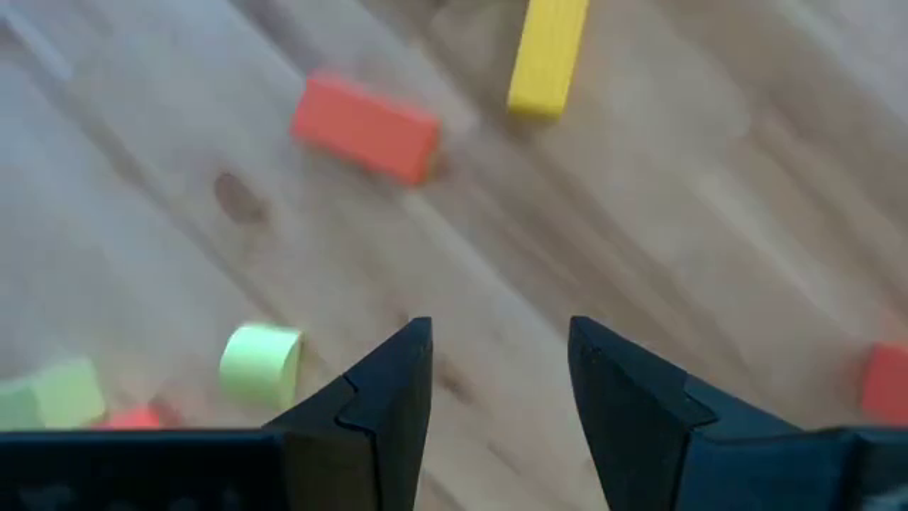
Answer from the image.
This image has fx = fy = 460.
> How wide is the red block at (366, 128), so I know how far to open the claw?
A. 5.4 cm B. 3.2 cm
B.
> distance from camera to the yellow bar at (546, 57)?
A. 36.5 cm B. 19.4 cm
B.
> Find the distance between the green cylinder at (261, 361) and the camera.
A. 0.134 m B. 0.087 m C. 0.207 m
C.
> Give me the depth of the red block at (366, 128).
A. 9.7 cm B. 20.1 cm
B.
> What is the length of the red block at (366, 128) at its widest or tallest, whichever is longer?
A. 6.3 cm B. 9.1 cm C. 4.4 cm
A.
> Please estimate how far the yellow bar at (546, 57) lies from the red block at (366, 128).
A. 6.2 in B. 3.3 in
B.
